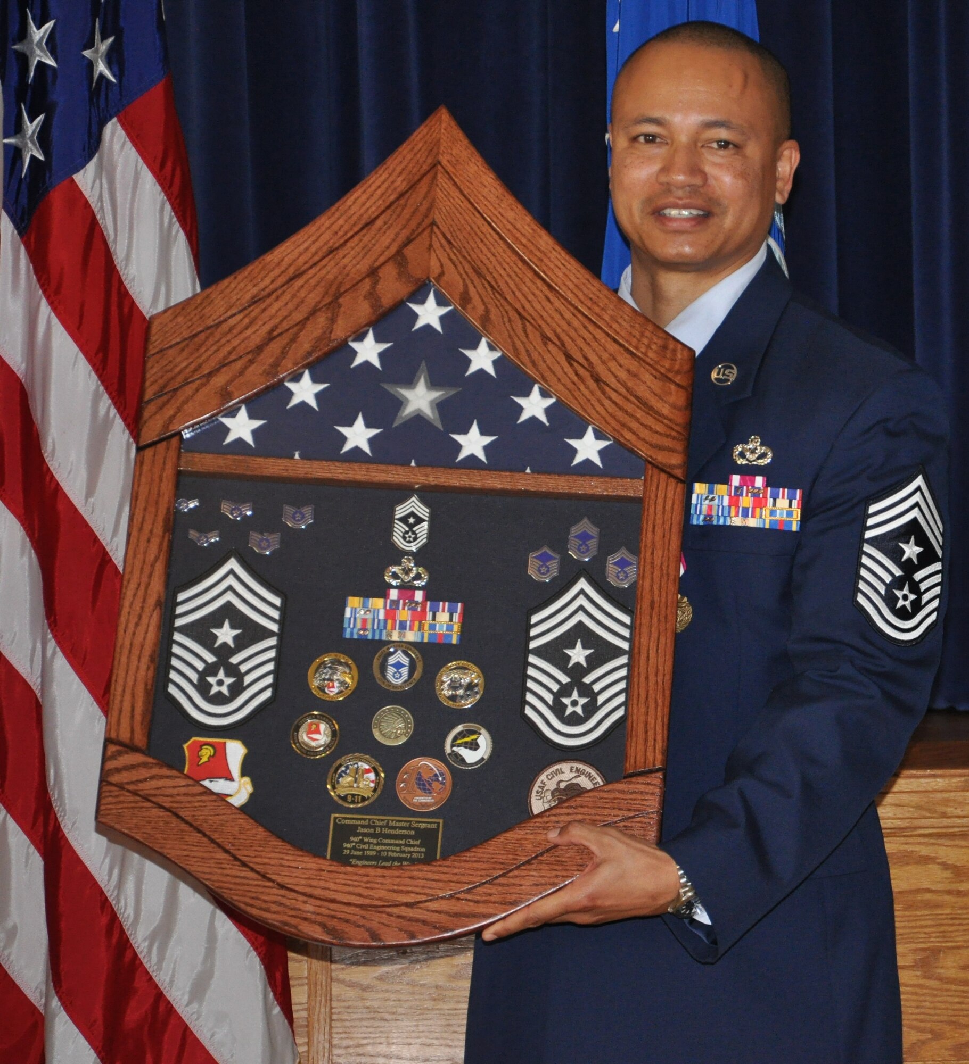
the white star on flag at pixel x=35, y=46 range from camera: 171.5 cm
